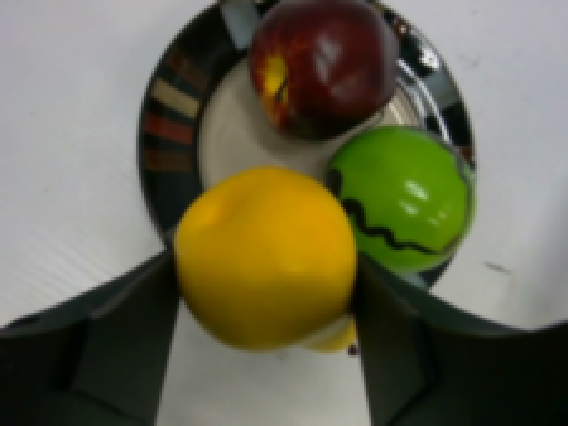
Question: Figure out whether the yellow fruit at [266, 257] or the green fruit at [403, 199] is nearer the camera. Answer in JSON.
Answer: {"estimate": "yellow fruit"}

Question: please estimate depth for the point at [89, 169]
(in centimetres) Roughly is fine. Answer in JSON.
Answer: {"estimate_cm": 20}

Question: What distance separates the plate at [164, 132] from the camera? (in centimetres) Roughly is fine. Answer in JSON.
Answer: {"estimate_cm": 20}

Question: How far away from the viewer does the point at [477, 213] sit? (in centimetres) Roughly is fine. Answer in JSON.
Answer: {"estimate_cm": 27}

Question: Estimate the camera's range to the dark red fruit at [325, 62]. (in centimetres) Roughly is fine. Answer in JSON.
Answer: {"estimate_cm": 16}

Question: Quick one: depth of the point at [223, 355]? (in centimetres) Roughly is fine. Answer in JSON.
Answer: {"estimate_cm": 21}

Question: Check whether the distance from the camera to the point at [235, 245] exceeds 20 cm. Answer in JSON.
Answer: {"estimate": false}

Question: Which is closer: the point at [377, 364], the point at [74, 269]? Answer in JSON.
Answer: {"estimate": "point at [377, 364]"}

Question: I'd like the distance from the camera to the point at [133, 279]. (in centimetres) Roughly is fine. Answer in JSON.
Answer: {"estimate_cm": 11}

